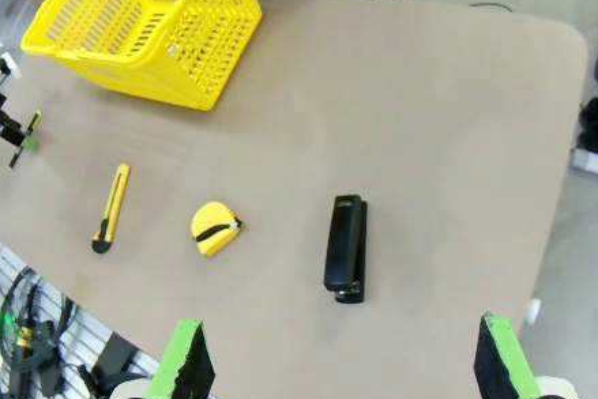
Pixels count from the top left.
i need the depth for the yellow basket @ (x=109, y=10)
1) 10.9 inches
2) 18.5 inches
3) 53.7 inches
4) 31.6 inches
4

What would a ruler say the black stapler @ (x=345, y=253) is, lengthwise?
1) 7.8 inches
2) 4.7 inches
3) 21.1 inches
4) 12.8 inches
2

Wider than 3 inches? I mean the black stapler @ (x=345, y=253).
1) No
2) Yes
1

Which is closer: the black stapler @ (x=345, y=253), the yellow utility knife @ (x=102, y=240)?
1) the black stapler
2) the yellow utility knife
1

